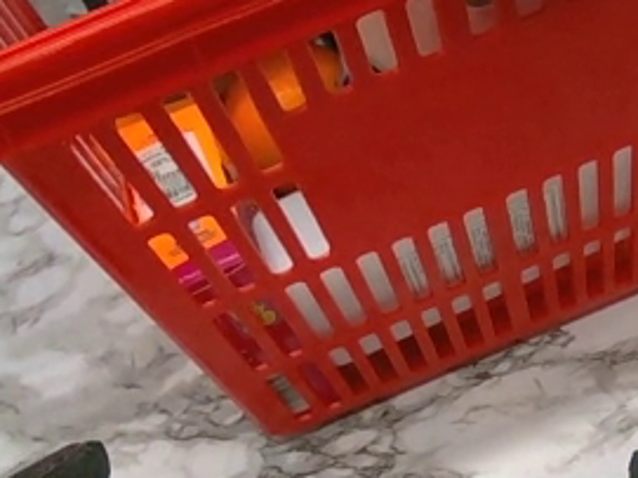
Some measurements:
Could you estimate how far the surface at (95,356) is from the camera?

51.8 cm from the camera.

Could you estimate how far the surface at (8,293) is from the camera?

57.6 cm from the camera.

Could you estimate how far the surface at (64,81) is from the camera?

25.5 cm from the camera.

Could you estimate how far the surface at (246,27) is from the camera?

26.0 cm from the camera.

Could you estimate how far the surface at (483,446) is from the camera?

40.7 cm from the camera.

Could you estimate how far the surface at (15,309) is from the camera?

56.4 cm from the camera.

